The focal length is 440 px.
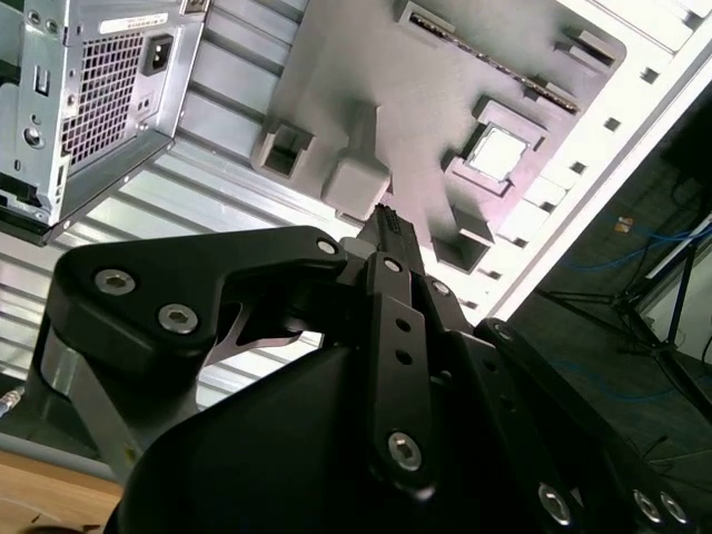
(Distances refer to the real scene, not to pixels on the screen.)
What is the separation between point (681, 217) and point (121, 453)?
5.238 feet

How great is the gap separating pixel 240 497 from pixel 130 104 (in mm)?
297

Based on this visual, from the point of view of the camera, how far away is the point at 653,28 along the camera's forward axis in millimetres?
309

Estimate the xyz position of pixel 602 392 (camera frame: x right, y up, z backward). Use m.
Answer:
(0.953, -0.495, -1.681)

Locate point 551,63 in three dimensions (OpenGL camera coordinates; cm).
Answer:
(14.3, 14.5, -31.7)

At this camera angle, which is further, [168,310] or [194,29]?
[194,29]

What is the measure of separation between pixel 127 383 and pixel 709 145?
59.33 inches

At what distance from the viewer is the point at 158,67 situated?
29.9cm

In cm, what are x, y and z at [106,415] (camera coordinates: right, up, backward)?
(-4.1, -2.5, -7.2)

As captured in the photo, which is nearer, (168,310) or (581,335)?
(168,310)

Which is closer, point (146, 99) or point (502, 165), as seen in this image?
point (146, 99)

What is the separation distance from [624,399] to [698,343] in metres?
0.430

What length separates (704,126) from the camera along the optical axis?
1143 mm

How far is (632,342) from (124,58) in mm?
1744

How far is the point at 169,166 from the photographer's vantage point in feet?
1.237

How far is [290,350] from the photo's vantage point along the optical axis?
0.487m

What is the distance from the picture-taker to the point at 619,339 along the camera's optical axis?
1535 millimetres

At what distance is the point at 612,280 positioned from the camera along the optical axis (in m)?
1.413

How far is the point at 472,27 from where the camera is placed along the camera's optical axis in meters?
0.307

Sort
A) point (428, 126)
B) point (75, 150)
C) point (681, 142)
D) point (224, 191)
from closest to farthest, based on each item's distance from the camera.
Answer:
point (75, 150) → point (428, 126) → point (224, 191) → point (681, 142)

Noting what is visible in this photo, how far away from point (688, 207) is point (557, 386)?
150.4 centimetres

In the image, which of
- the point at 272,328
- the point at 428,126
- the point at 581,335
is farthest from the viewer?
the point at 581,335

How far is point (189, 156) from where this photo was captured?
37.2 centimetres
